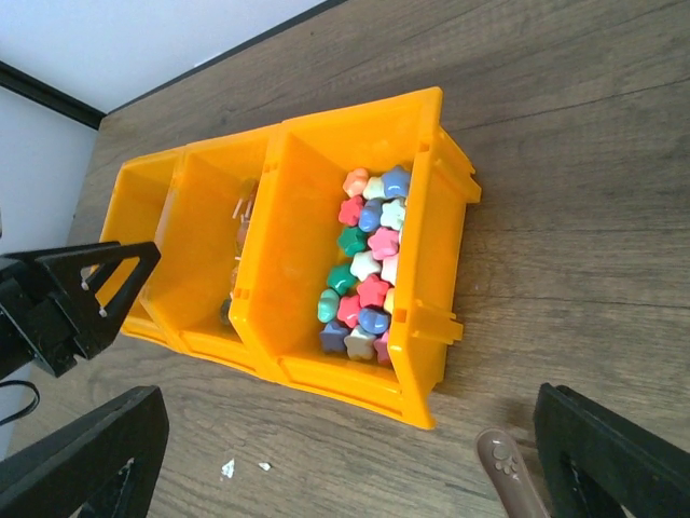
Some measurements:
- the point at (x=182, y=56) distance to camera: 23.3 inches
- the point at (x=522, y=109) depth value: 10.8 inches
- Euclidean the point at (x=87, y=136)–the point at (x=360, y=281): 28.7 inches
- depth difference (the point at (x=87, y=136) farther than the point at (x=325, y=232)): 18.2 inches
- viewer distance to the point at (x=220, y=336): 12.7 inches
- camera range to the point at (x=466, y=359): 10.1 inches
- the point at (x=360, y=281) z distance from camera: 11.8 inches
